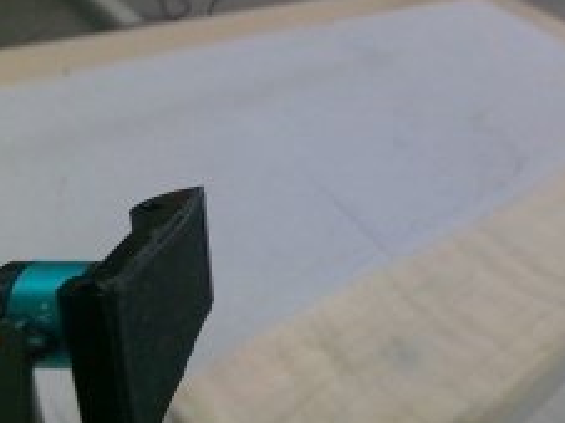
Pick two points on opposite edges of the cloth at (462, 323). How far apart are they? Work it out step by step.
Real size ≈ 7.1 cm
Endpoints: (423, 250), (509, 411)
Apparent size = √((509 − 423)² + (411 − 250)²) = 183 px
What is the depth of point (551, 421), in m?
0.202
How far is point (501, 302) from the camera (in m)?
0.215
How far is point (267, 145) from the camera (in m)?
0.297
